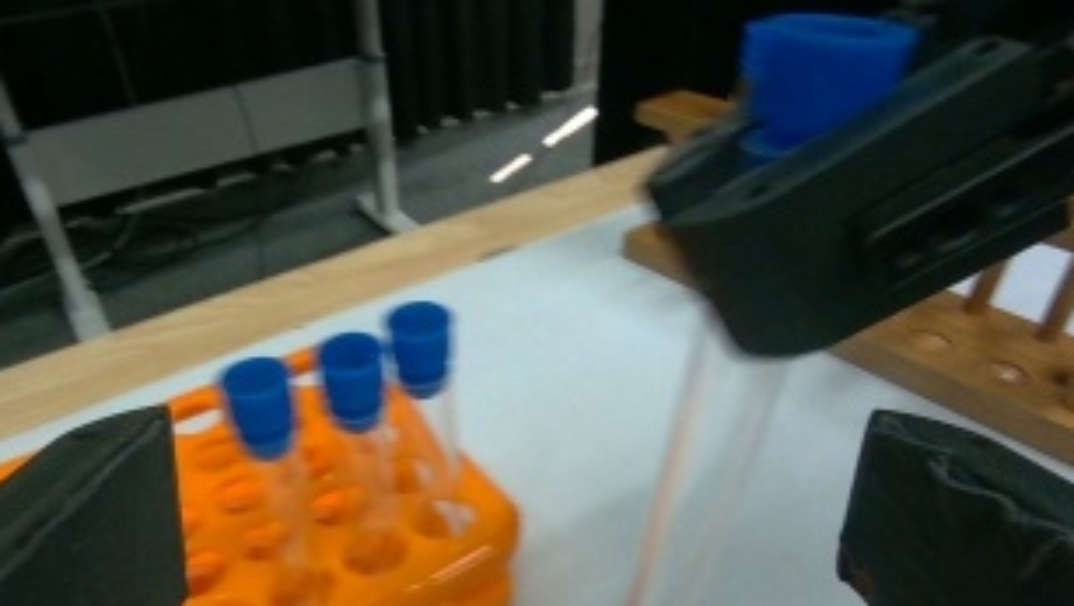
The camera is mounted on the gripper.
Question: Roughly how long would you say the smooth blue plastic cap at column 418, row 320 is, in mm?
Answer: 23 mm

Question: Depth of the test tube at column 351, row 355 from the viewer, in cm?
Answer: 17 cm

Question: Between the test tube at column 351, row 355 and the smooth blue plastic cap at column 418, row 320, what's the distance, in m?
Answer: 0.02 m

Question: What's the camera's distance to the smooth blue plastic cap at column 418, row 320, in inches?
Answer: 7 in

